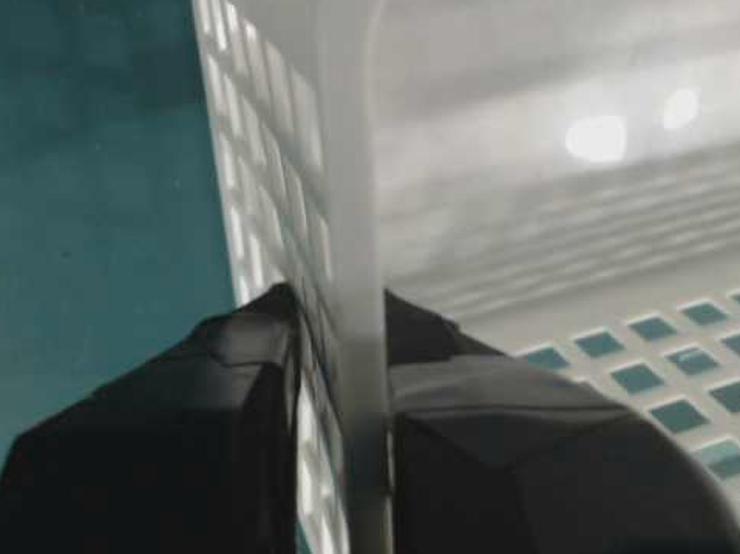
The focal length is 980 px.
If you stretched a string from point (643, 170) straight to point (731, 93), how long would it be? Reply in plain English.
As the crow flies, point (643, 170) to point (731, 93) is 3.0 cm.
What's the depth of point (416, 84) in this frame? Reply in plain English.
The camera sees point (416, 84) at a depth of 21.6 cm.
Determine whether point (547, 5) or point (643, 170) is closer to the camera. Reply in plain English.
Between point (547, 5) and point (643, 170), the one more in the foreground is point (547, 5).
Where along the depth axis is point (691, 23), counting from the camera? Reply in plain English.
The estimated depth of point (691, 23) from the camera is 23.7 cm.
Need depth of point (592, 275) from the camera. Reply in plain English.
Along the camera's viewing axis, point (592, 275) is 25.9 cm out.
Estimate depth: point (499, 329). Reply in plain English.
The range from the camera to point (499, 329) is 24.5 cm.
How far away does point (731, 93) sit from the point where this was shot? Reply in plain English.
The distance between the lens and point (731, 93) is 25.3 cm.
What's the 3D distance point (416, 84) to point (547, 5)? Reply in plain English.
Point (416, 84) and point (547, 5) are 3.5 cm apart.
